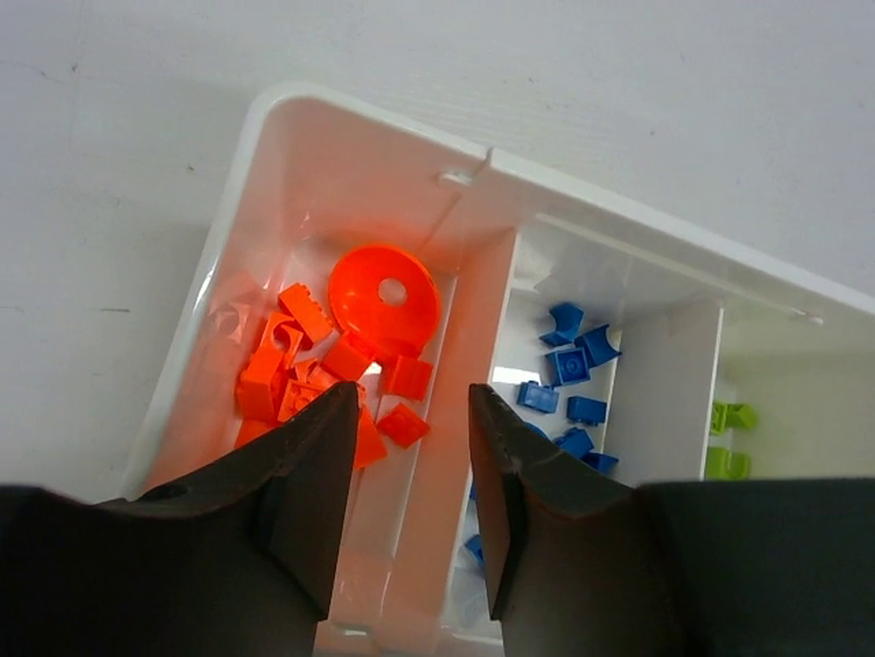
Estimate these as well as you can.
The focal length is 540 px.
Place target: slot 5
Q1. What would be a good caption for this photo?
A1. A gripper hovers over a divided white bin of colour-sorted plastic pieces.

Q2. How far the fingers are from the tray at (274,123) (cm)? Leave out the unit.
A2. 8.4

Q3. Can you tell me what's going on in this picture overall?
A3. A dark two-fingered gripper is held above a white container split into sections. Small plastic pieces lie inside, grouped by colour, and the container rests on a pale, slightly marked surface.

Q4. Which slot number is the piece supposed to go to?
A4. The piece should go to slot 5.

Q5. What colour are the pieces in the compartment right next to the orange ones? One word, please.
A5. Blue

